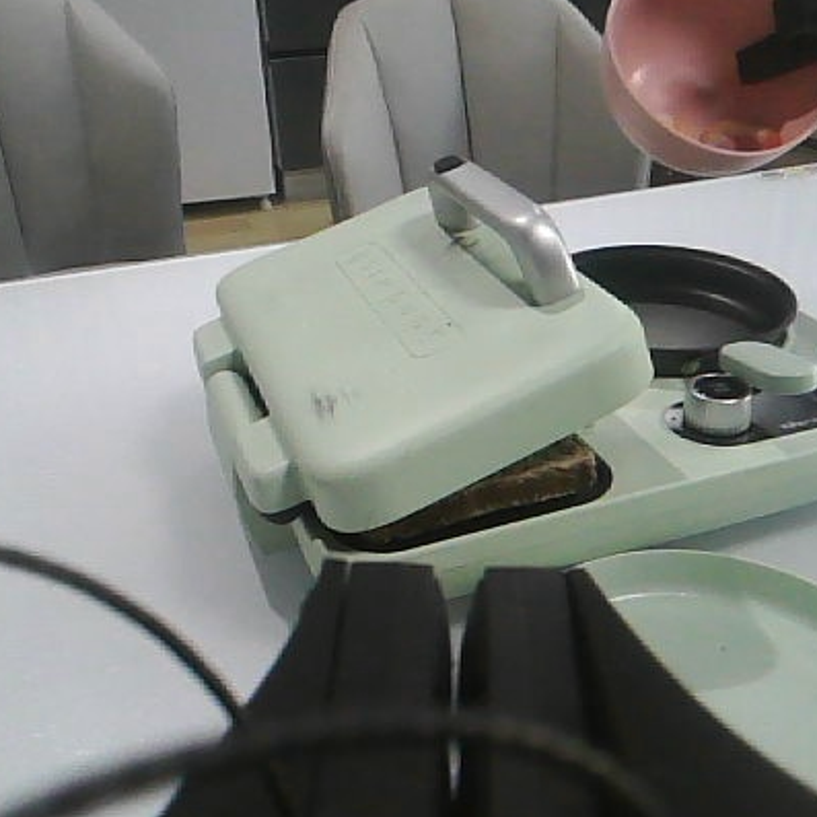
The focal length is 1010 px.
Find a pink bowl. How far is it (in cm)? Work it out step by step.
Position in the image: (684, 11)
Endpoints: (615, 118), (772, 23)
Span in the image = √((772 - 615)² + (118 - 23)²) = 184 px
Physical span ≈ 10.6 cm
Distance from the camera = focal length · physical span / span in the image = 1010 · 10.6 / 184 = 58.2 cm
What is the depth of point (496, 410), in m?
0.421
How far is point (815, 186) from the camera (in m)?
1.071
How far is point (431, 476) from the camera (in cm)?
42.0
